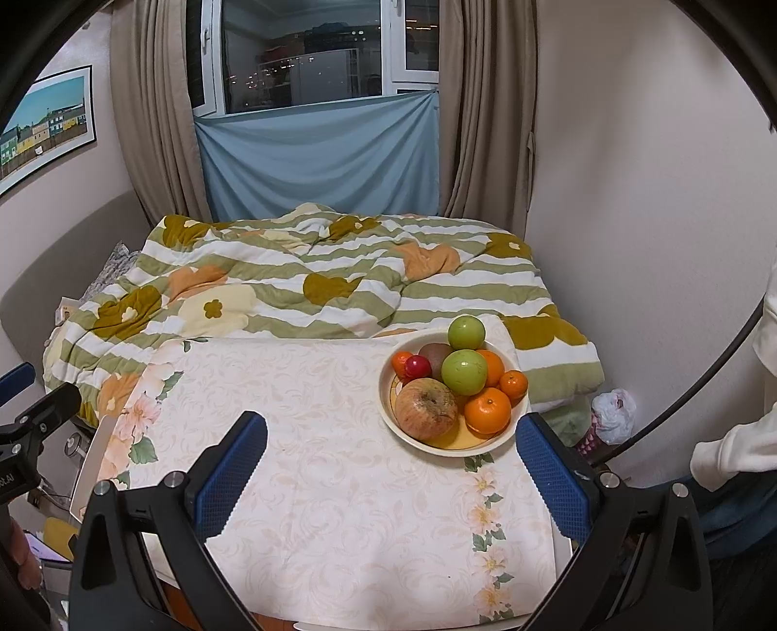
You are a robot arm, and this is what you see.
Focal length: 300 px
[request] In the real world, how wide is the blotchy red apple at pixel 425,406? Measure in cm. No need to be exact.
[reply] 7 cm
[request] Distance from camera: which is greater, the bowl at pixel 387,384 or the white plastic bag at pixel 613,408?
[reply] The white plastic bag
[request] Taking depth into account, what's the distance between the white plastic bag at pixel 613,408 and the blotchy red apple at pixel 425,406? Measure in cm. No need to be exact.
[reply] 67 cm
